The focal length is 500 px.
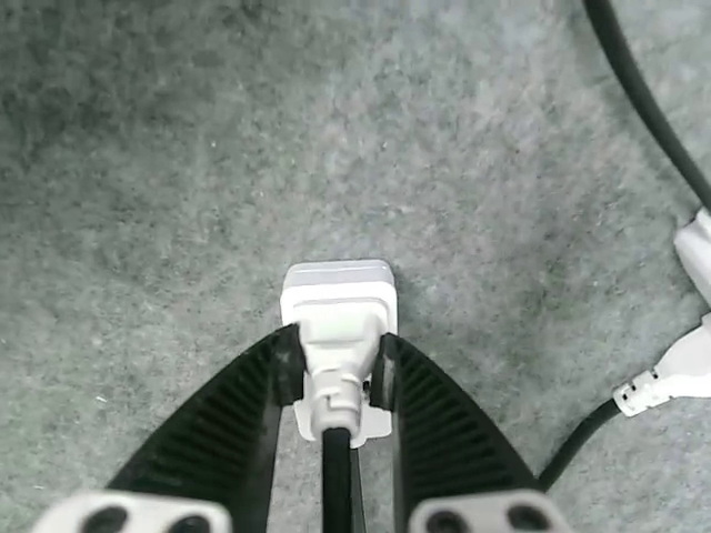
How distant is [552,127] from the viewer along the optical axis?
130 millimetres

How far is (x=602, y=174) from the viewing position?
0.443 ft

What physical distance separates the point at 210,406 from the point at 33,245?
0.255 ft

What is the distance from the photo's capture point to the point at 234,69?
0.12 meters

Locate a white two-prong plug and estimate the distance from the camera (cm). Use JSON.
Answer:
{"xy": [336, 303], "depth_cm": 12.6}

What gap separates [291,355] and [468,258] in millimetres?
59

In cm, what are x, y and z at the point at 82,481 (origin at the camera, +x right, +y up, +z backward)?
(-9.5, -7.2, -16.7)

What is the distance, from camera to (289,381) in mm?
112

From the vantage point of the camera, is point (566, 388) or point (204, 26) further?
point (566, 388)

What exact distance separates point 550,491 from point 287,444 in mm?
97

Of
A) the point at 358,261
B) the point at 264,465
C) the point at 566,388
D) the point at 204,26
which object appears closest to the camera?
the point at 264,465

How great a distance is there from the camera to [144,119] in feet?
0.41

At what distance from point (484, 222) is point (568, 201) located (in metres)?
0.02

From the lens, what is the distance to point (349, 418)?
0.358 ft

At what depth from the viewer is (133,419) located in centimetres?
15.9

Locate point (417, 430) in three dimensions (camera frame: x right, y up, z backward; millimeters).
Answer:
(10, -31, -94)

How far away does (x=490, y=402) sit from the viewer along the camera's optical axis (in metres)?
0.16

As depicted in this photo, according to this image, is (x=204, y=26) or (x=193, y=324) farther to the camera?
(x=193, y=324)
